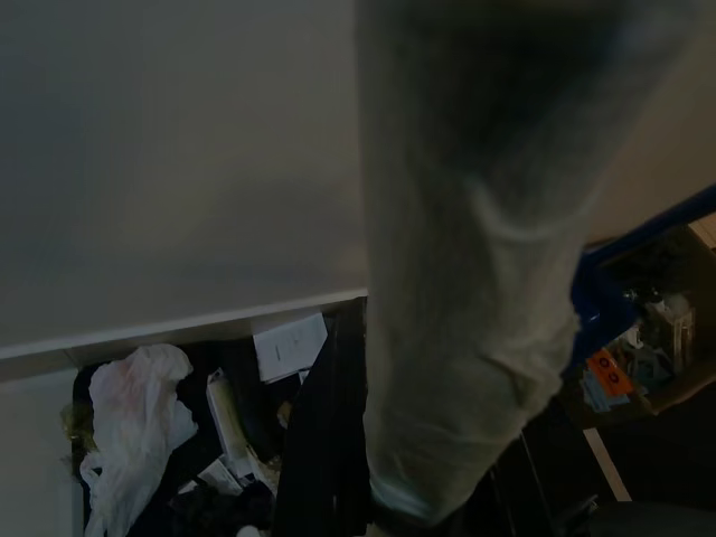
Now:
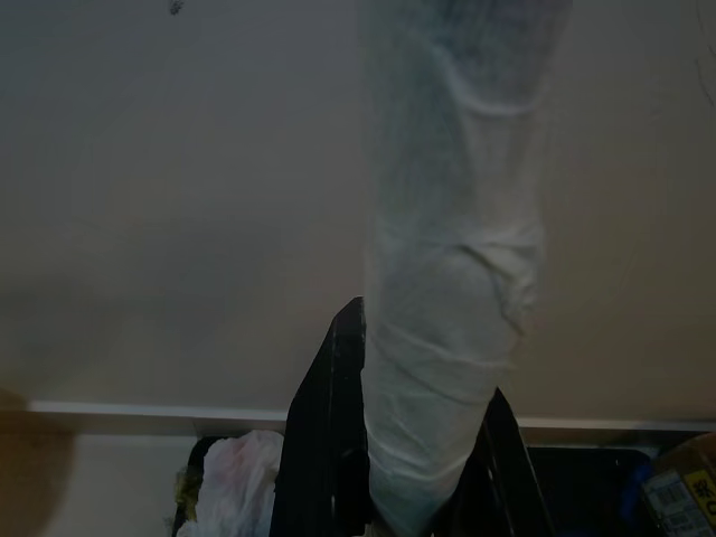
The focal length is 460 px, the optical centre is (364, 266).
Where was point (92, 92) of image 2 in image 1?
out of view
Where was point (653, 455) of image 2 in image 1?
hidden
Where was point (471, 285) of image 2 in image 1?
moved
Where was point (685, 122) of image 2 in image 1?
out of view
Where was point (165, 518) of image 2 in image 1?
[61, 458]
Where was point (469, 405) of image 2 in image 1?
on the gripper
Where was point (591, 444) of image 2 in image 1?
hidden
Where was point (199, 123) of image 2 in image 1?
out of view
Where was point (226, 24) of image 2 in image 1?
out of view
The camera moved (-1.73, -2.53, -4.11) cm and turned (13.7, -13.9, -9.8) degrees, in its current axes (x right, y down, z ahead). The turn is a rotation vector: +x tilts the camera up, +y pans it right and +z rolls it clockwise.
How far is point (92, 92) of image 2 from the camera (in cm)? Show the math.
Match in image 1: out of view, so can't triangulate
Depth by eye ≈ 32.0 cm
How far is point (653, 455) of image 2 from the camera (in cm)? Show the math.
Match in image 1: hidden, so can't triangulate
Depth by eye ≈ 84.2 cm
